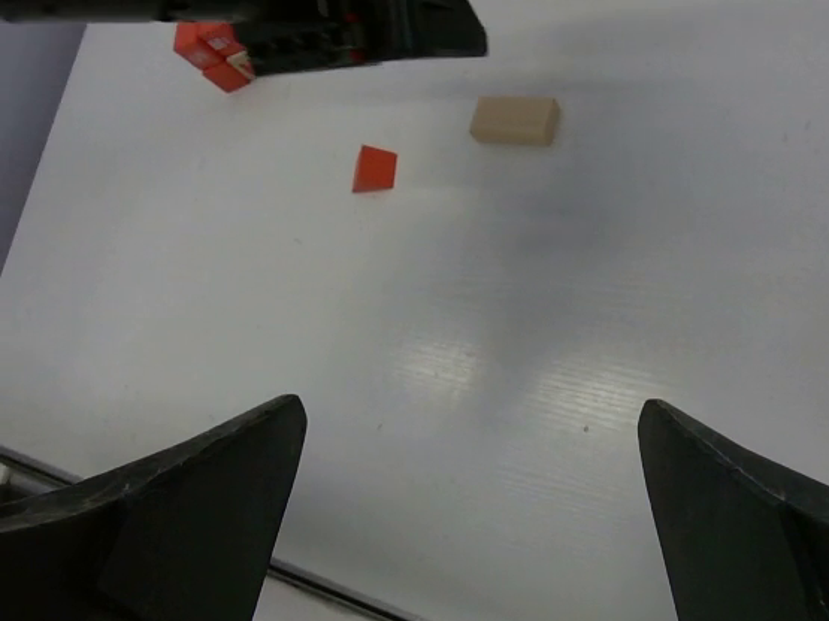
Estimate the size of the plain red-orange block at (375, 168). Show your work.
Real size ≈ 3.2 cm
Opposite edges: (372, 190), (379, 149)
Apparent size = √((379 - 372)² + (190 - 149)²) = 42 px
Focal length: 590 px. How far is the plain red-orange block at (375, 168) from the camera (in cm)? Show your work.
Depth = focal length × real size / apparent size = 590 × 3.2 / 42 = 45.0 cm
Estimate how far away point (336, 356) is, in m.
0.435
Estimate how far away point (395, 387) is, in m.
0.408
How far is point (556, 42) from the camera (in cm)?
41.6
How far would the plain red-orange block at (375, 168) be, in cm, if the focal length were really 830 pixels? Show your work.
Depth = focal length × real size / apparent size = 830 × 3.2 / 42 = 63.2 cm
